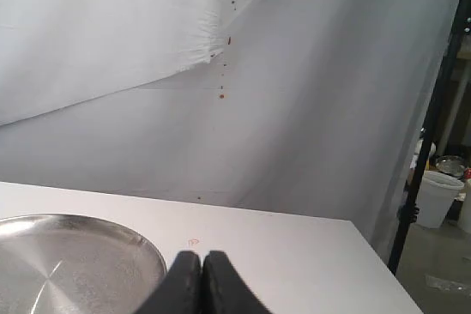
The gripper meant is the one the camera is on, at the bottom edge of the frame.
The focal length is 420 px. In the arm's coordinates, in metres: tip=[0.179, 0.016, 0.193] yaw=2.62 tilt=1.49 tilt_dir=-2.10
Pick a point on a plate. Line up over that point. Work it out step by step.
Plate: pixel (33, 280)
Spot straight below the gripper: below the image
Gap right in the image ~ -0.147 m
Gap up in the image ~ 0.289 m
Image right, in the arm's axes = (cos(yaw), sin(yaw)) = (cos(2.62), sin(2.62)) = (-0.867, 0.498)
Image up, in the arm's axes = (-sin(yaw), cos(yaw)) = (-0.498, -0.867)
Move = gap right * image right + gap up * image up = -0.147 * (-0.867, 0.498) + 0.289 * (-0.498, -0.867) = (-0.016, -0.324) m
Goal = tip + move = (0.179, 0.016) + (-0.016, -0.324) = (0.163, -0.308) m
Distance to move = sqrt((-0.016)**2 + (-0.324)**2) = 0.324 m
Lined up to begin with (within 0.02 m)? 0.324 >= 0.02, so no
